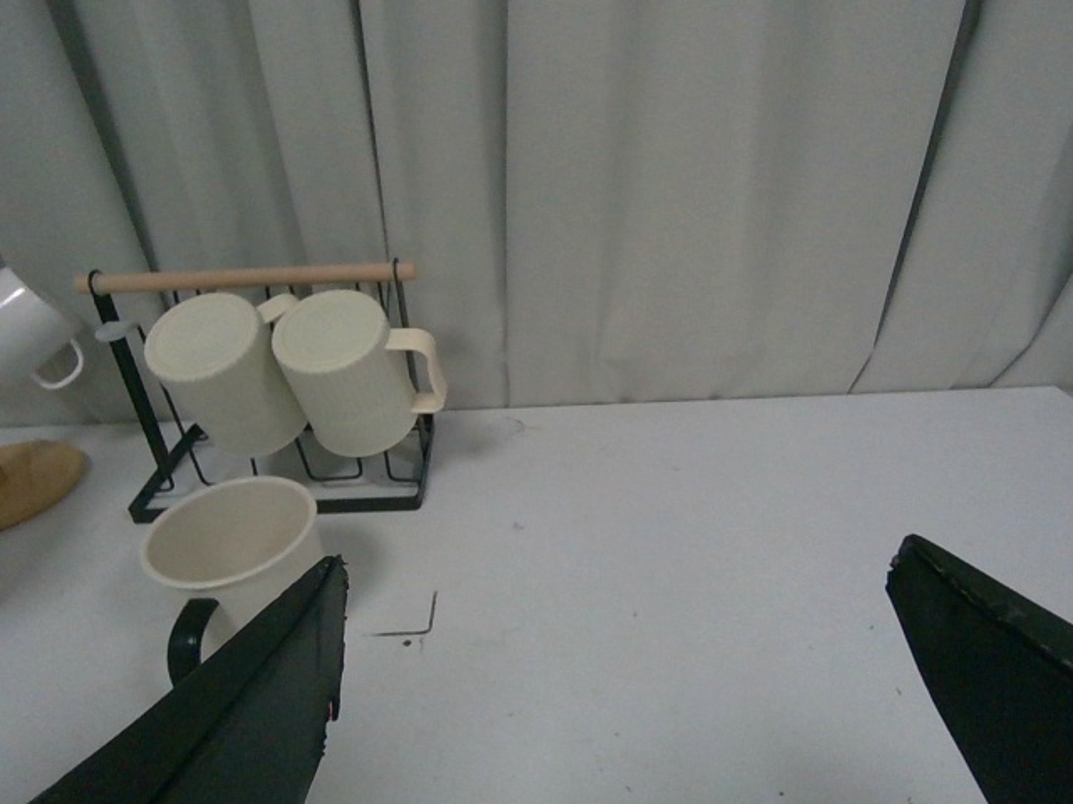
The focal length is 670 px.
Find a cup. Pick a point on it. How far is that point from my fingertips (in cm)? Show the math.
Where the fingertips would meet: pixel (589, 560), depth ≈ 10.0 cm
Cup: pixel (337, 350), depth ≈ 42.6 cm
Ahead = object depth - fingertip depth = 42.6 - 10.0 = 32.6 cm
Right of the fingertips ≈ -13.5 cm
Down from the fingertips ≈ -6.0 cm
Straight-line distance = √(ahead² + right² + down²) = √(32.6² + (-13.5)² + (-6.0)²) = 35.8 cm
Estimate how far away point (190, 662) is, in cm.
32.1
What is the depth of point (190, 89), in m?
0.454
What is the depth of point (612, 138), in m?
0.494
